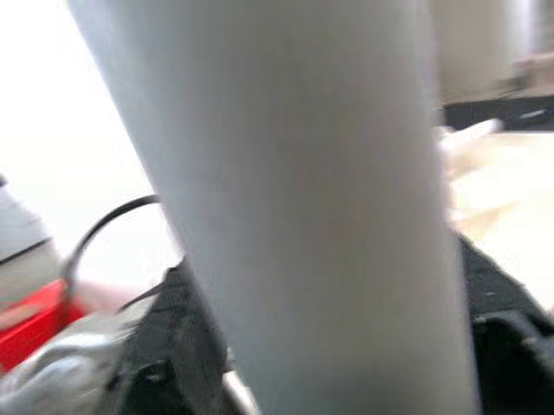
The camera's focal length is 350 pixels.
sensor-to-tube at (312, 217) distance:
4.6 cm
distance camera to pixel (364, 277):
5.0 cm
measured depth of pixel (179, 28):
3.8 cm
camera range to pixel (375, 184):
4.6 cm
pixel (247, 204) distance from the tube at (312, 217):
0.9 cm
